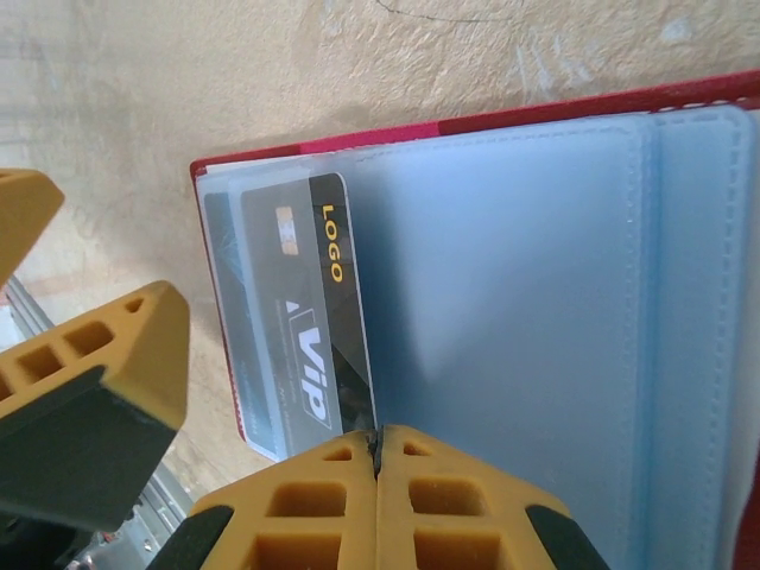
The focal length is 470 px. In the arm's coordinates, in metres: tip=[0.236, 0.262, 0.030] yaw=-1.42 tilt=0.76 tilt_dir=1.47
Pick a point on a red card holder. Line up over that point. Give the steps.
Red card holder: pixel (511, 298)
Going straight down, the gripper lands at: (428, 418)
Offset right in the picture ≈ 0.018 m
Offset up in the picture ≈ 0.033 m
Picture right, in the arm's axes = (cos(yaw), sin(yaw)) = (cos(-1.42), sin(-1.42)) = (0.150, -0.989)
Picture up, in the arm's axes = (-sin(yaw), cos(yaw)) = (0.989, 0.150)
Move = offset right * picture right + offset up * picture up = 0.018 * (0.150, -0.989) + 0.033 * (0.989, 0.150) = (0.035, -0.013) m
Target = tip + move = (0.236, 0.262) + (0.035, -0.013) = (0.271, 0.249) m
Distance to move = sqrt(0.035^2 + (-0.013)^2) = 0.037 m
Lined up already (within 0.02 m)? 0.037 >= 0.02, so no
